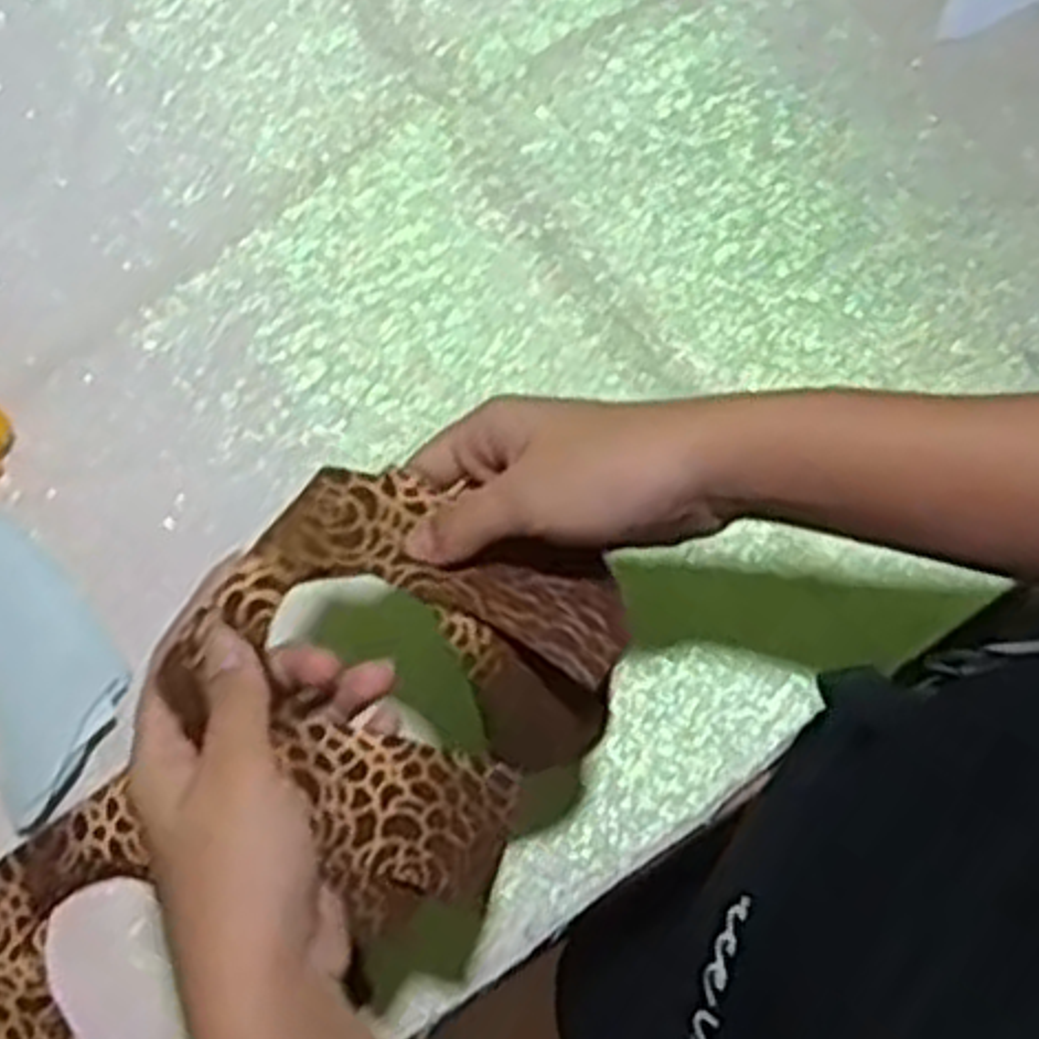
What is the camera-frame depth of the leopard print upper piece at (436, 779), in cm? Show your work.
Opposite edges: (323, 470), (370, 1000)
Real span across the line of sight ~ 17.3 cm
Apparent span = sqrt((370 - 323)**2 + (1000 - 470)**2) = 532 px
Focal length ~ 1410 px
Depth = focal length * real span / apparent span = 1410 * 17.3 / 532 = 45.9 cm
